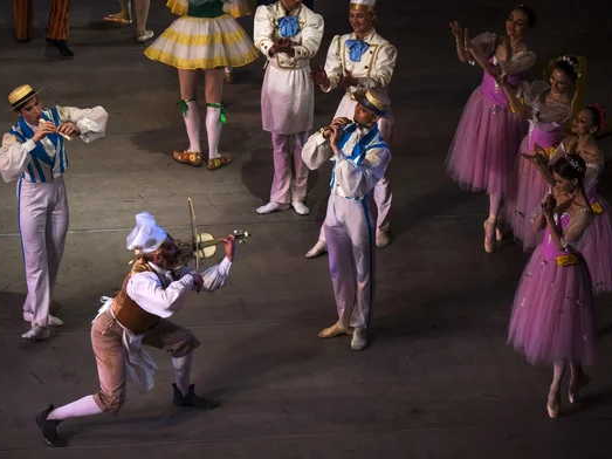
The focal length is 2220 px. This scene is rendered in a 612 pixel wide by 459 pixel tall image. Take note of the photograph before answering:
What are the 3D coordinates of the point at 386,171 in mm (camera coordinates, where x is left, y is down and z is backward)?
(-485, -348, -13352)

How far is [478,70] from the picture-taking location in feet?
60.3

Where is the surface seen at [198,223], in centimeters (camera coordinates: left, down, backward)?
(67, -4, -1392)

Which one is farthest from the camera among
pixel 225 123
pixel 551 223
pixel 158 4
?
pixel 158 4

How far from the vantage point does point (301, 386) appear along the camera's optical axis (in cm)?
1115

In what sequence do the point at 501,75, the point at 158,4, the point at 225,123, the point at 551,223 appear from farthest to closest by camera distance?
the point at 158,4 > the point at 225,123 > the point at 501,75 > the point at 551,223

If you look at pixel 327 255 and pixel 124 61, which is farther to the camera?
pixel 124 61

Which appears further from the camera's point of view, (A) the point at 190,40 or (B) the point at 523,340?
(A) the point at 190,40

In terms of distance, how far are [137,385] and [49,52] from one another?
26.6 ft

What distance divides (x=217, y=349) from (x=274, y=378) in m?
0.52

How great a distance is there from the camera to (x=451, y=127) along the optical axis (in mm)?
16595

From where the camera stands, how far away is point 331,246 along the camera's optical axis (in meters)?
11.3

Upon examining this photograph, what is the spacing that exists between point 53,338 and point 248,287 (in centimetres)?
140

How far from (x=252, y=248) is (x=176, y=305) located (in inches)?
153

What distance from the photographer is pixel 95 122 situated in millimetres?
11288

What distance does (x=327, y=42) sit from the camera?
19297 mm

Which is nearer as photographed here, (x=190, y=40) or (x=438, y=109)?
(x=190, y=40)

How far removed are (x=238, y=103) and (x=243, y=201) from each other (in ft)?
9.27

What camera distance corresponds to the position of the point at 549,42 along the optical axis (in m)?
19.5

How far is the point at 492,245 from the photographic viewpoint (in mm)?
13439

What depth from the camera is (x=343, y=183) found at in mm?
10781

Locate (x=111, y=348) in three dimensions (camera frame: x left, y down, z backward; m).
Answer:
(0.87, 0.53, -9.98)

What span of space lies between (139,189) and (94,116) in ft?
11.2
